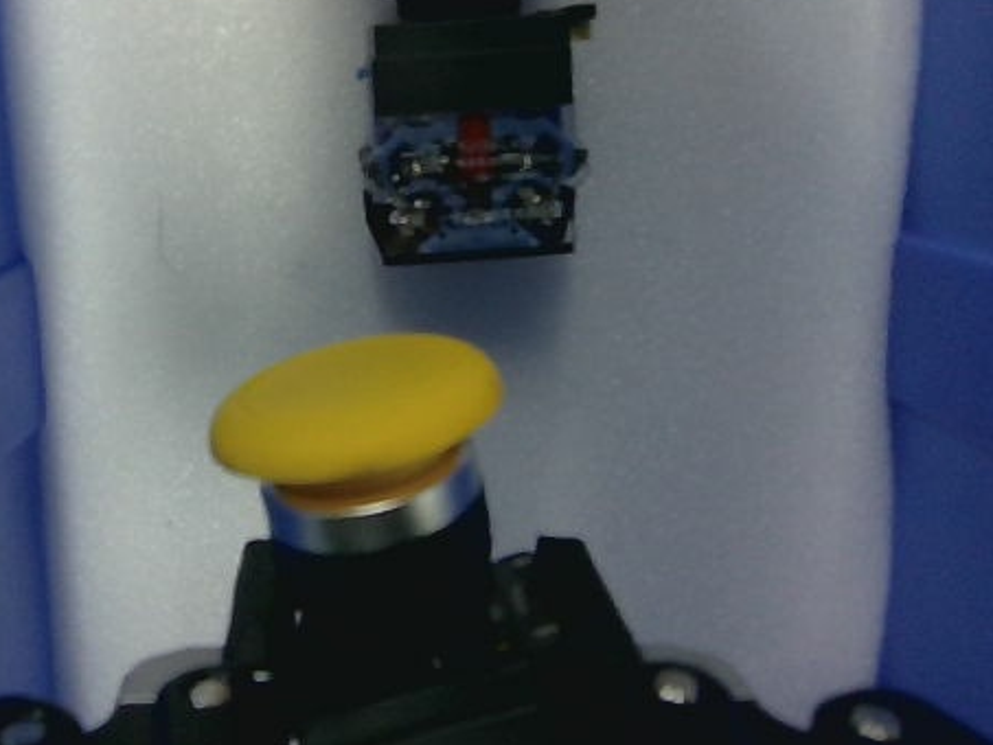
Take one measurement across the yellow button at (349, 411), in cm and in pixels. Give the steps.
Physical span ≈ 4.4 cm
Endpoints: (211, 430), (502, 391)
Span in the image = sqrt((502 - 211)^2 + (430 - 391)^2) = 294 px
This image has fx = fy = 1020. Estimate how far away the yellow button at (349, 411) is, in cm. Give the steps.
Depth = focal length * physical span / span in the image = 1020 * 4.4 / 294 = 15.3 cm
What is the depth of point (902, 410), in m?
0.200
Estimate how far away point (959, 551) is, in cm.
18.4
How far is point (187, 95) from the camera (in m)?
0.195
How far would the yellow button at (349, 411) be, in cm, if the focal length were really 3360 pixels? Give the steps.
Depth = focal length * physical span / span in the image = 3360 * 4.4 / 294 = 50.3 cm
